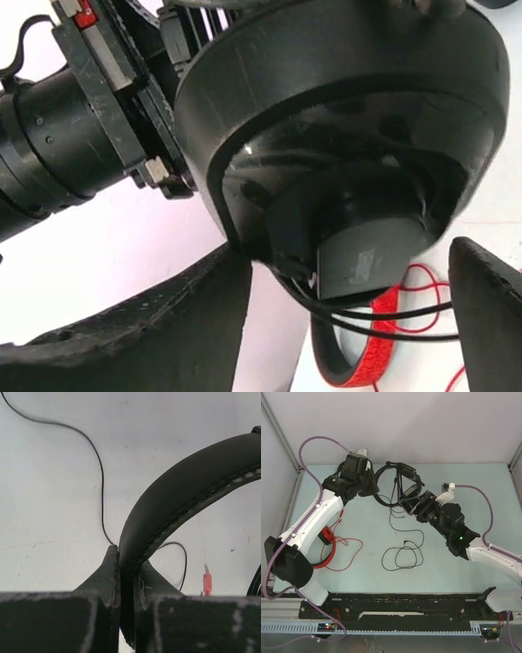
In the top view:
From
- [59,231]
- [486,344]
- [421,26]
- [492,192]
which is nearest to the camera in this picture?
[421,26]

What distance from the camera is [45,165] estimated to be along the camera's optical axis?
23.3cm

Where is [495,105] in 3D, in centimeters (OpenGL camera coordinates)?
(4.4, 1.7, -8.6)

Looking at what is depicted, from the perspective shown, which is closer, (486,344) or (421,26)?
(421,26)

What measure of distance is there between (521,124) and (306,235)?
1.316 ft

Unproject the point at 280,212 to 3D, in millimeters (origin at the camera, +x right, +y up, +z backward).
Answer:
(4, -3, -101)

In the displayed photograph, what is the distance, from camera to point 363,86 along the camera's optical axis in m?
0.077

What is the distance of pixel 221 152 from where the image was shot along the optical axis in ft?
0.295

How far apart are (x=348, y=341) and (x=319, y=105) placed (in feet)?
1.850

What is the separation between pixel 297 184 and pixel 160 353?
0.038m

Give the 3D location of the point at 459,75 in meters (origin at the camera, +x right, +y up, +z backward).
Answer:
(0.034, 0.021, -0.079)

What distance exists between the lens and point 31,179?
0.235 m

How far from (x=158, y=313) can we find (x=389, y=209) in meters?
0.047

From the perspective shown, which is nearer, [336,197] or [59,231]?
[336,197]

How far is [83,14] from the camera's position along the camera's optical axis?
0.221 meters

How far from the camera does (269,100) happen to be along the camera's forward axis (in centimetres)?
8.1

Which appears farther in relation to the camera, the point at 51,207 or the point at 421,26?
the point at 51,207

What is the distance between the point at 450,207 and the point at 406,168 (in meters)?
0.022

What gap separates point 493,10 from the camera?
0.509 metres

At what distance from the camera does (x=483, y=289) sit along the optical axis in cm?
10.2

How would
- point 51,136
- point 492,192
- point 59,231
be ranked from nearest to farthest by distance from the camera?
point 51,136
point 492,192
point 59,231

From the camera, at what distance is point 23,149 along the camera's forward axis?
0.755ft

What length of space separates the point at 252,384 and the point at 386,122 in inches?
30.34
